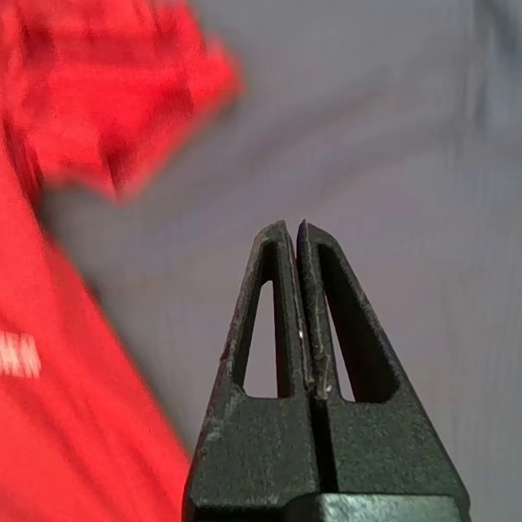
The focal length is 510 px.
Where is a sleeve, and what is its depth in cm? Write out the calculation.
Pixel: (124, 74)
Edges: (18, 69), (237, 77)
Apparent size = √((237 - 18)² + (77 - 69)²) = 219 px
Physical size ≈ 13.8 cm
Distance = focal length · physical size / apparent size = 510 · 13.8 / 219 = 32.1 cm
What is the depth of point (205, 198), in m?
0.316
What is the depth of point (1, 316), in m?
0.310
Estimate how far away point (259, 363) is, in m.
0.300
